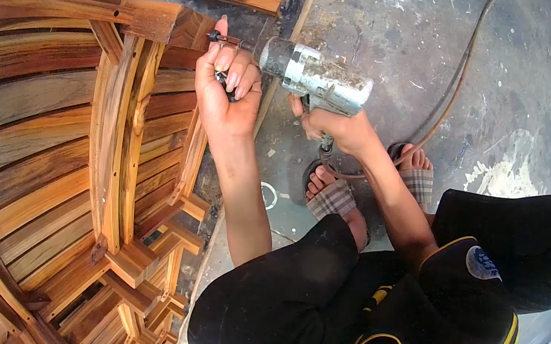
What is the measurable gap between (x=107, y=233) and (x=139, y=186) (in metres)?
0.141

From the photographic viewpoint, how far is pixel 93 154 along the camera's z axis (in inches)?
10.44

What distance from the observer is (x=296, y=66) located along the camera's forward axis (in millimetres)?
208

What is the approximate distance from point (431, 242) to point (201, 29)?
45.8 cm

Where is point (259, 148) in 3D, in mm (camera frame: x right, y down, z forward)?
(-40, -58, 578)

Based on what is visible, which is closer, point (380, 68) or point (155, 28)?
point (155, 28)

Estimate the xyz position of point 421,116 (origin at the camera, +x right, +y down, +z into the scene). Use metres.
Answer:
(0.346, -0.127, 0.446)

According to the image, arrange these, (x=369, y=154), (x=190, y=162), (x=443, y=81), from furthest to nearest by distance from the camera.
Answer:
(x=190, y=162) → (x=443, y=81) → (x=369, y=154)

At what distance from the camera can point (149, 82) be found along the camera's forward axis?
0.274 metres

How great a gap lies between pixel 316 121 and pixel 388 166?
125 millimetres

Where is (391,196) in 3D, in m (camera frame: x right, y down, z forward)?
(0.172, 0.037, 0.307)

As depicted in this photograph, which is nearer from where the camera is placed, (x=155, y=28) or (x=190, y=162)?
(x=155, y=28)

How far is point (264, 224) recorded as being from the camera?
0.349m

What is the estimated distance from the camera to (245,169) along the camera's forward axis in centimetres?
28.2

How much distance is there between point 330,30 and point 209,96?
0.368m

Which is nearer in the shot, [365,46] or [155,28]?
[155,28]

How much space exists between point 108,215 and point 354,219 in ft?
1.626

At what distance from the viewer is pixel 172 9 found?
167mm

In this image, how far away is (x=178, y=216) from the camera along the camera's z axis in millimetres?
745

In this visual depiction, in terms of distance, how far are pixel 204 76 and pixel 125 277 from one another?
1.361ft

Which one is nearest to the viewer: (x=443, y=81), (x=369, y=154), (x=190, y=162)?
(x=369, y=154)

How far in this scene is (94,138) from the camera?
0.839ft

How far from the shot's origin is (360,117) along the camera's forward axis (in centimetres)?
25.5
